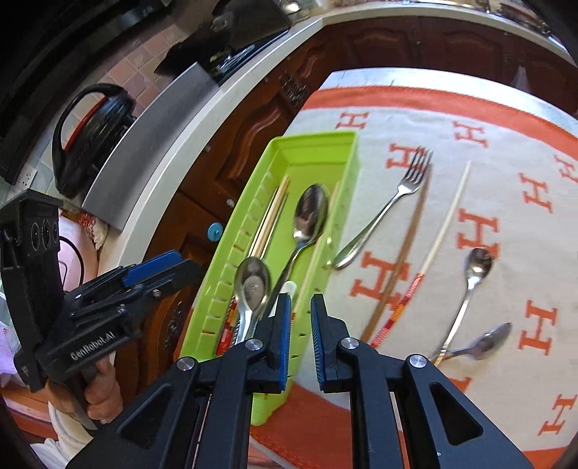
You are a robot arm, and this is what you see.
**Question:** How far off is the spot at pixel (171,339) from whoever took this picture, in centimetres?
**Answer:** 36.9 centimetres

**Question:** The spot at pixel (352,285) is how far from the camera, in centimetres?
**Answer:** 20.0 centimetres

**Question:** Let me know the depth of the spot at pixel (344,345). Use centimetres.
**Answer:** 8.1 centimetres

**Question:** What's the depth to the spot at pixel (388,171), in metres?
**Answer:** 0.229 metres

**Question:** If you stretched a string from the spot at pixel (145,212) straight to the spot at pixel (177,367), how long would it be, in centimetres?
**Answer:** 29.7 centimetres

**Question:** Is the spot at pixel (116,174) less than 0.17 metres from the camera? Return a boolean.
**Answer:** False

